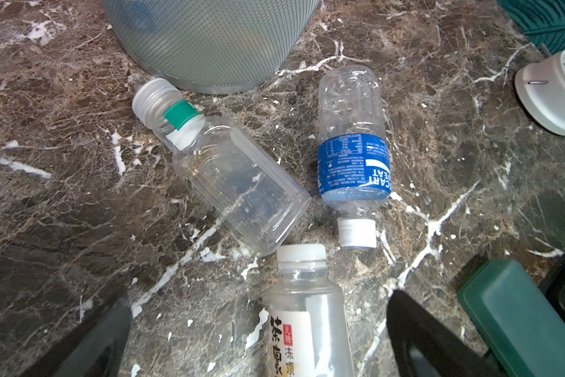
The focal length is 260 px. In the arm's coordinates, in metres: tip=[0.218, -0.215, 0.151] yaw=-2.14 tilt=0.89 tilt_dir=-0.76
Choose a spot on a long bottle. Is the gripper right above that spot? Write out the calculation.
Long bottle: at (237, 178)
Going straight down, the gripper lands at: (214, 288)
Offset right in the image ≈ 0.006 m
Offset up in the image ≈ 0.072 m
Image right, in the arm's axes = (cos(yaw), sin(yaw)) = (cos(-2.14), sin(-2.14)) = (-0.539, -0.842)
Image up, in the arm's axes = (-sin(yaw), cos(yaw)) = (0.842, -0.539)
Move = offset right * image right + offset up * image up = 0.006 * (-0.539, -0.842) + 0.072 * (0.842, -0.539) = (0.057, -0.044) m
Goal = tip + move = (0.218, -0.215) + (0.057, -0.044) = (0.275, -0.259) m
Length of the move = sqrt(0.057^2 + (-0.044)^2) = 0.072 m
Lined up (within 0.02 m)? 0.072 >= 0.02, so no
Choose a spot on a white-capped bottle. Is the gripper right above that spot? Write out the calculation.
White-capped bottle: at (353, 150)
Going straight down, the gripper lands at: (214, 288)
Offset right in the image ≈ 0.106 m
Offset up in the image ≈ 0.101 m
Image right, in the arm's axes = (cos(yaw), sin(yaw)) = (cos(-2.14), sin(-2.14)) = (-0.539, -0.842)
Image up, in the arm's axes = (-sin(yaw), cos(yaw)) = (0.842, -0.539)
Move = offset right * image right + offset up * image up = 0.106 * (-0.539, -0.842) + 0.101 * (0.842, -0.539) = (0.028, -0.144) m
Goal = tip + move = (0.218, -0.215) + (0.028, -0.144) = (0.246, -0.359) m
Length of the move = sqrt(0.028^2 + (-0.144)^2) = 0.147 m
Lined up (within 0.02 m)? 0.147 >= 0.02, so no
